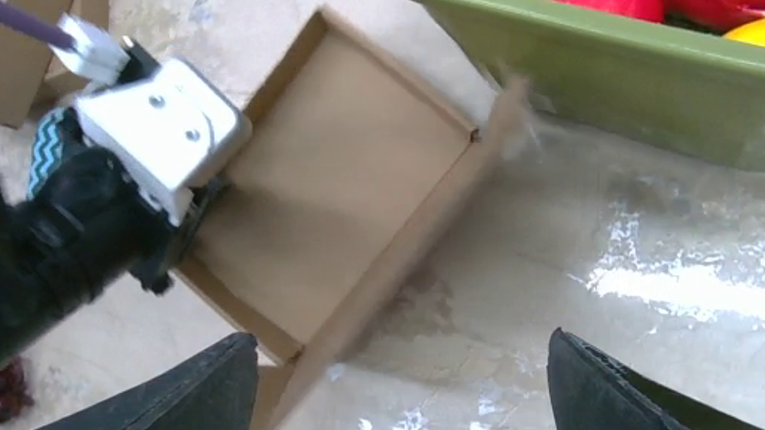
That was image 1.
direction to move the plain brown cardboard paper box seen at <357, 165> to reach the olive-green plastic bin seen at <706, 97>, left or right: right
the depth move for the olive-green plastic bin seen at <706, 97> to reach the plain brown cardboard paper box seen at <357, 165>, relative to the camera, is farther
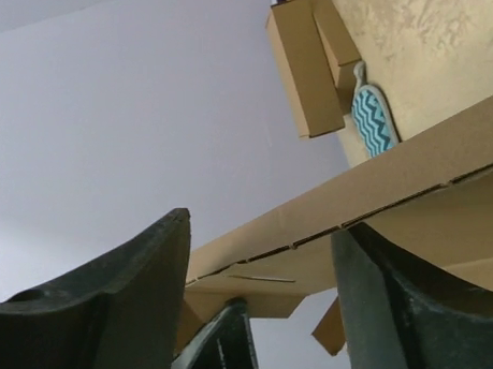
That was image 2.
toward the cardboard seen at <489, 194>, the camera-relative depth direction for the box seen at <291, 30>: closer
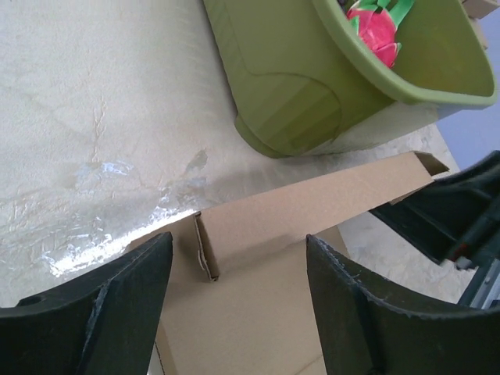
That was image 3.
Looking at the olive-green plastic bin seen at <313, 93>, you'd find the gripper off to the left in this shot.
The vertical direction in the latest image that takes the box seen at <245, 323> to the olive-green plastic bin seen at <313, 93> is up.
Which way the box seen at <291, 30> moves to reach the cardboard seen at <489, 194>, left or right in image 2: right.
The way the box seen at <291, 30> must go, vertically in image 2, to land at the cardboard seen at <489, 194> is down.
